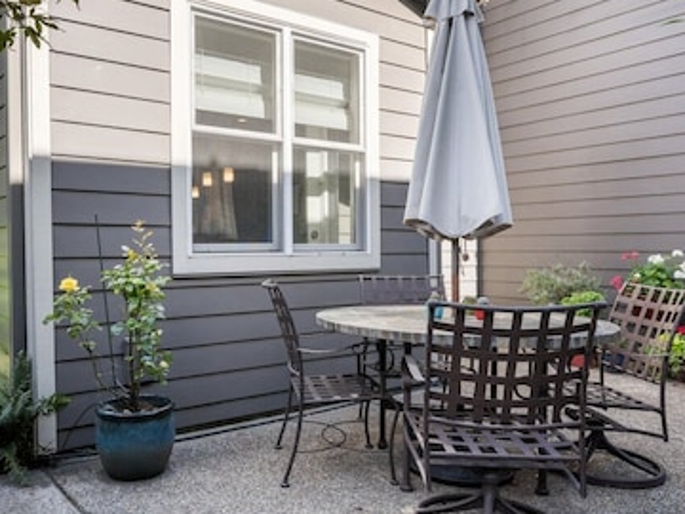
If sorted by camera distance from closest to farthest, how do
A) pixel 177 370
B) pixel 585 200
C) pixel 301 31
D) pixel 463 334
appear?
1. pixel 463 334
2. pixel 177 370
3. pixel 301 31
4. pixel 585 200

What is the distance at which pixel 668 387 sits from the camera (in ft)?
18.3

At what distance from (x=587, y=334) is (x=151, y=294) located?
2.02 meters

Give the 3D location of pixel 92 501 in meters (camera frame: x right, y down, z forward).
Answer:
(-1.16, 1.14, 2.71)

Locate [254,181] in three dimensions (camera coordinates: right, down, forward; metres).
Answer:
(-0.62, -0.52, 4.22)

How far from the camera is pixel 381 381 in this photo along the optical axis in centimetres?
328

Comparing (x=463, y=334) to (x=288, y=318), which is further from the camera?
(x=288, y=318)

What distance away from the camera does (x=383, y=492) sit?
2993 millimetres

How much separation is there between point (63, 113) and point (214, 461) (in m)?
2.09

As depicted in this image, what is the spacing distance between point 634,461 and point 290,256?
7.56ft

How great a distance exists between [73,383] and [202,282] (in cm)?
100

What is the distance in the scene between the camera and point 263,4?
4.16 metres

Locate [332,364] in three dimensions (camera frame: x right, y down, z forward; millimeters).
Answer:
(-95, 797, 4599)

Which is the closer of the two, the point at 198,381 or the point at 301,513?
the point at 301,513

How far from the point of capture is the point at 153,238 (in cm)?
361

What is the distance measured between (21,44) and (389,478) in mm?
2880

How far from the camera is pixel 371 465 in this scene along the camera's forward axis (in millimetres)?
3356

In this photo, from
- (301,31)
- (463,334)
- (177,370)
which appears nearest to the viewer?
(463,334)

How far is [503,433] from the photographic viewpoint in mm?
2416

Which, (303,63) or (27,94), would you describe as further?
(303,63)

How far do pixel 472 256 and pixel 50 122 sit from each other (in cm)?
542

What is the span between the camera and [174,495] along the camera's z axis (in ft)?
9.28

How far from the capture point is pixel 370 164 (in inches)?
191
